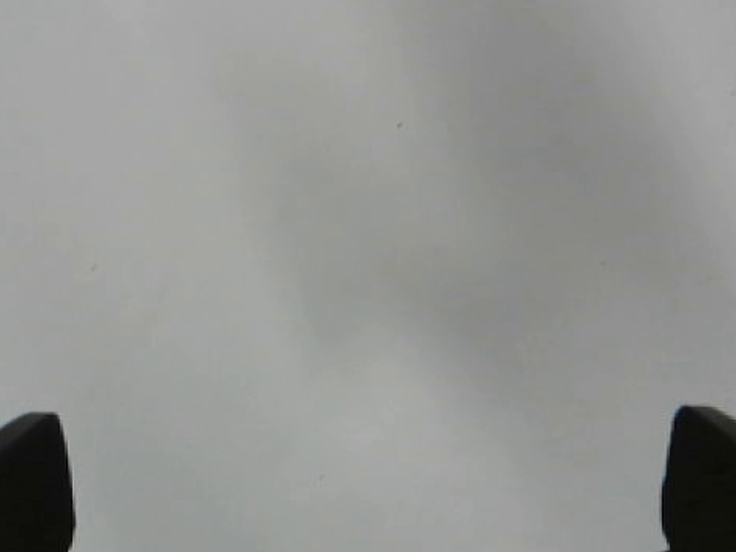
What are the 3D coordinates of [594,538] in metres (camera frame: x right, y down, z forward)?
(0.090, 0.104, 0.313)

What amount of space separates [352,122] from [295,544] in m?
0.177

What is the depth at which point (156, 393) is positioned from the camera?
0.332m

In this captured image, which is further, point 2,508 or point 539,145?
point 539,145

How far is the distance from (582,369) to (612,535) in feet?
0.220

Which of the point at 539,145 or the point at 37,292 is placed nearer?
the point at 539,145

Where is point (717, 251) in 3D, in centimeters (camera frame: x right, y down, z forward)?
(13.3, -0.9, 29.7)

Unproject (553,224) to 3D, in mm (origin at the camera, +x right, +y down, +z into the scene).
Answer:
(73, -20, 304)

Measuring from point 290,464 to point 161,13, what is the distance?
19.3 cm

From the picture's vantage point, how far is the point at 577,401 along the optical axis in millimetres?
309

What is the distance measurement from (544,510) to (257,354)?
0.132 m

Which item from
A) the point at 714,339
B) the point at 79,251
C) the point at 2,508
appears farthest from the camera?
the point at 79,251

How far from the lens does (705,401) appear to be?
0.303 meters

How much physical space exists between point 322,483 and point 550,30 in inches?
7.99

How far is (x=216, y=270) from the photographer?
12.76 inches

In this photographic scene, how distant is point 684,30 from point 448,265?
12.4 centimetres

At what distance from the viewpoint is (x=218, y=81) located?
0.317 metres

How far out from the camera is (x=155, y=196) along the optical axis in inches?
12.78

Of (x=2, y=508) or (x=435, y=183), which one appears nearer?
(x=2, y=508)

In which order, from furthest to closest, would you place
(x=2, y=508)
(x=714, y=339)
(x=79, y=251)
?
(x=79, y=251), (x=714, y=339), (x=2, y=508)

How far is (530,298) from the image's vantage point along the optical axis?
1.011ft

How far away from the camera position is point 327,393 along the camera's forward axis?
0.322 m

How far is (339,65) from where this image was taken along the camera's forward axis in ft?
1.016
